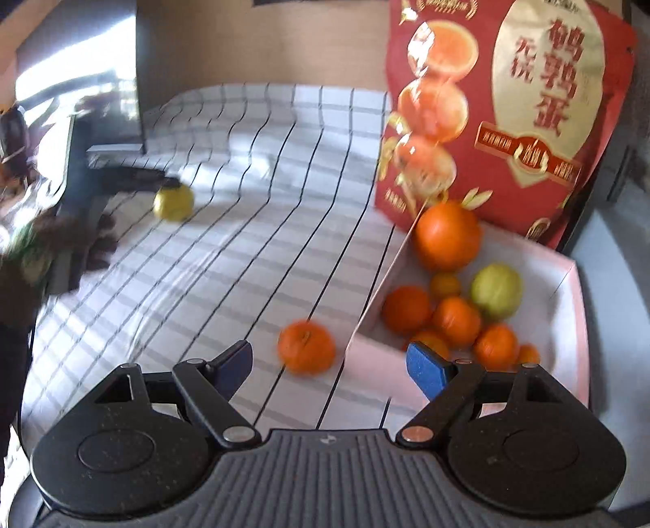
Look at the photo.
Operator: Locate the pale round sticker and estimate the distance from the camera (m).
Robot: I don't see a pale round sticker.
Operator: What's the straight distance from point <106, 369> over to point <254, 212>?
Robot: 0.290 m
Operator: Locate the box with one point.
Robot: <569, 309>
